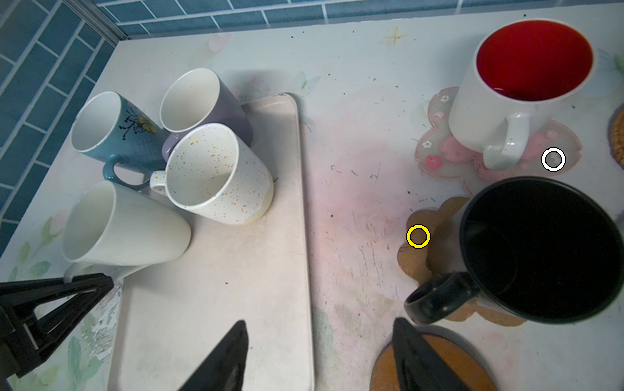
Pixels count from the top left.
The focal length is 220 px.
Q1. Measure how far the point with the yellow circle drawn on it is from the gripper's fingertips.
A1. Right now, the point with the yellow circle drawn on it is 18.9 cm from the gripper tips.

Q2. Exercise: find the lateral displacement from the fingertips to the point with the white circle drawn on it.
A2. The lateral shift required before the jaws line up with the point with the white circle drawn on it is 25.1 cm right.

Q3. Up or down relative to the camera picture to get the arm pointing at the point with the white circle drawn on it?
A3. In the camera picture, the jaws need to travel toward the point with the white circle drawn on it by going up.

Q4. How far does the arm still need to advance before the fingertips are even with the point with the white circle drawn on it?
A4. The gripper's remaining advance to be level with the point with the white circle drawn on it is 16.6 cm.

